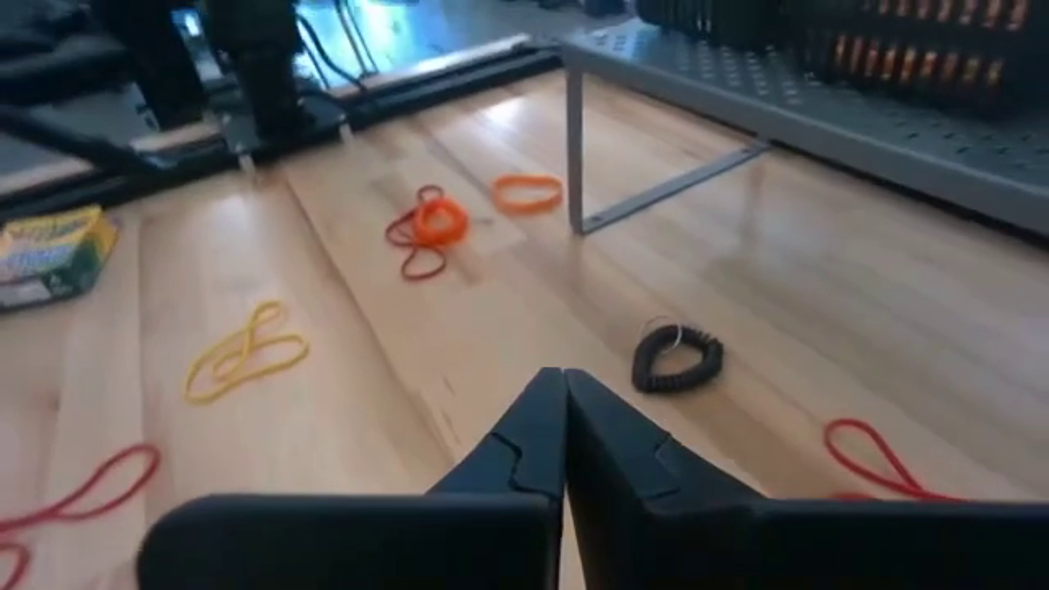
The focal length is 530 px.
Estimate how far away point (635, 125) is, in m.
0.54
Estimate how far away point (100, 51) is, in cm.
79.2
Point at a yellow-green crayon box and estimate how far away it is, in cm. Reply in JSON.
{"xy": [56, 246], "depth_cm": 41.9}
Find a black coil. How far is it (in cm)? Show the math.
Position in the image: (679, 382)
Opposite edges: (635, 358), (722, 358)
Size in pixels = 722 - 635 = 87 px
Actual size ~ 4.6 cm
Depth = focal length * actual size / size in pixels = 530 * 4.6 / 87 = 28.0 cm
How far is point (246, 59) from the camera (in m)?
0.52
